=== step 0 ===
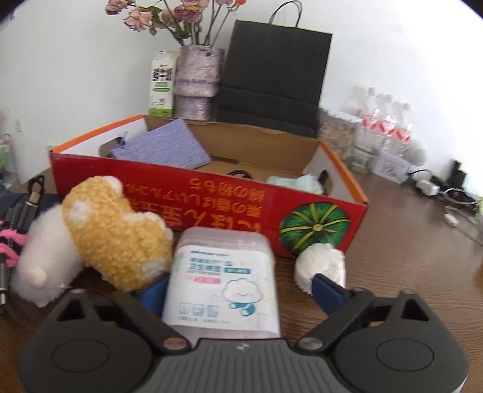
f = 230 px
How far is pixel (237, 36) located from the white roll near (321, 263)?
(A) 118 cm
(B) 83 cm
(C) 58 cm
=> (C) 58 cm
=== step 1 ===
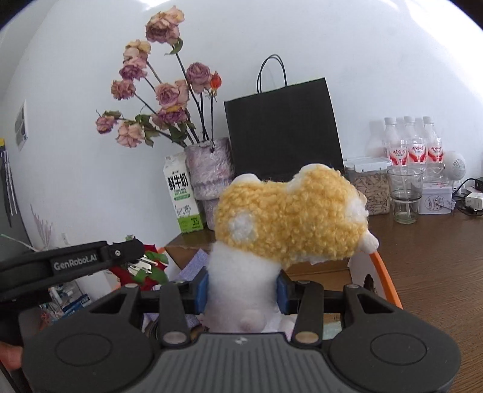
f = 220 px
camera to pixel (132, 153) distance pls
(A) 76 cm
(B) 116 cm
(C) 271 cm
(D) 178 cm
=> (A) 76 cm
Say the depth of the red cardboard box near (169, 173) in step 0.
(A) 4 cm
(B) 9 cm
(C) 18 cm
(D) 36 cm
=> (C) 18 cm
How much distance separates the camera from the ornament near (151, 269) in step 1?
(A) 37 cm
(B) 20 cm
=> (B) 20 cm
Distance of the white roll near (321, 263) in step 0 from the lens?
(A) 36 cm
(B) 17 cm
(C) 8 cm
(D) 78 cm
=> (B) 17 cm
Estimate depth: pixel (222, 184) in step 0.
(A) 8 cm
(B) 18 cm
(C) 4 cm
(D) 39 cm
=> (B) 18 cm
